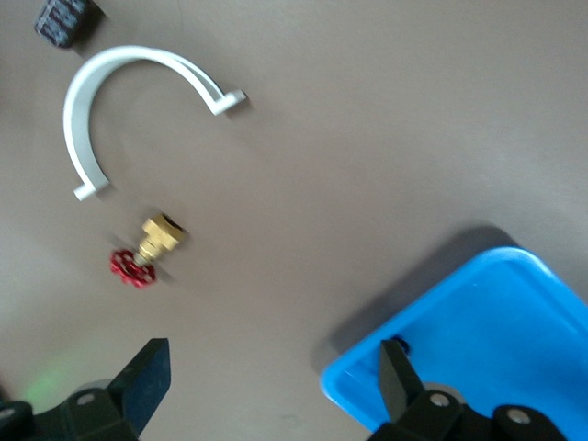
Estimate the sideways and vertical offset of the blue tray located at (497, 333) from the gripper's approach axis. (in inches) It's 8.8 in right and 2.8 in down.
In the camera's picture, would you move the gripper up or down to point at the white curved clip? Up, in the image.
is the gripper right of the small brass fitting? Yes
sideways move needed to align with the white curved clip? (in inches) About 6.6 in left, I think.
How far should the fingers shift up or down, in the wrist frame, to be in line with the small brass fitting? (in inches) Jog 1.4 in up.
